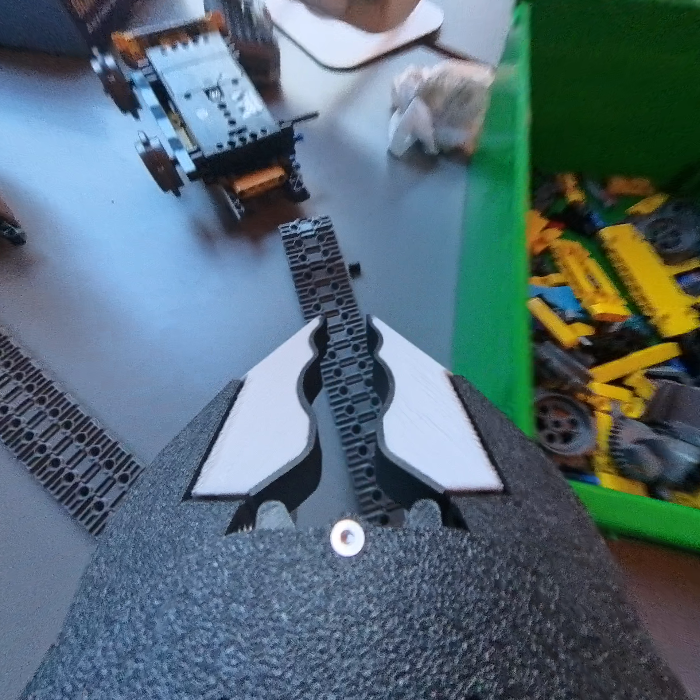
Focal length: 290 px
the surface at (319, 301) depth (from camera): 20.0 cm
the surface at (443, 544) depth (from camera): 5.1 cm
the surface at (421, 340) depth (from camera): 20.1 cm
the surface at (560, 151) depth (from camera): 24.7 cm
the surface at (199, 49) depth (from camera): 21.7 cm
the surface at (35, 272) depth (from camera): 21.3 cm
